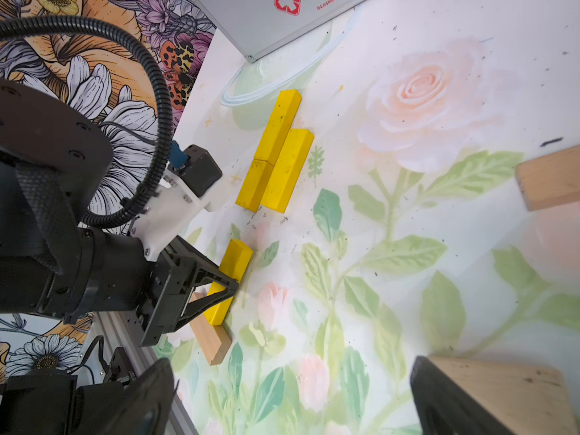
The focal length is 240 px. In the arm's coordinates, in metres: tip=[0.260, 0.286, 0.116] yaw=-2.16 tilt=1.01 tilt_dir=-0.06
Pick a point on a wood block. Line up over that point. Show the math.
Wood block: at (566, 175)
Spot straight below the gripper: (389, 348)
Error right in the picture ≈ 0.111 m
Error up in the picture ≈ 0.087 m
Picture right, in the arm's axes = (cos(yaw), sin(yaw)) = (cos(-2.16), sin(-2.16)) = (-0.556, -0.831)
Picture up, in the arm's axes = (-sin(yaw), cos(yaw)) = (0.831, -0.556)
Move = error right × picture right + error up × picture up = 0.111 × (-0.556, -0.831) + 0.087 × (0.831, -0.556) = (0.011, -0.141) m
Goal = tip + move = (0.260, 0.286) + (0.011, -0.141) = (0.271, 0.145) m
Distance to move = √(0.011² + (-0.141)²) = 0.141 m
Lined up before the move (within 0.02 m)? 0.141 ≥ 0.02, so no
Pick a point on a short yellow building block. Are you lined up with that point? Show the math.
Short yellow building block: at (281, 118)
Spot straight below the gripper: (389, 348)
Error right in the picture ≈ -0.095 m
Error up in the picture ≈ 0.237 m
Picture right, in the arm's axes = (cos(yaw), sin(yaw)) = (cos(-2.16), sin(-2.16)) = (-0.556, -0.831)
Picture up, in the arm's axes = (-sin(yaw), cos(yaw)) = (0.831, -0.556)
Move = error right × picture right + error up × picture up = -0.095 × (-0.556, -0.831) + 0.237 × (0.831, -0.556) = (0.250, -0.053) m
Goal = tip + move = (0.260, 0.286) + (0.250, -0.053) = (0.510, 0.233) m
Distance to move = √(0.250² + (-0.053)²) = 0.256 m
Lined up (within 0.02 m)? 0.256 ≥ 0.02, so no
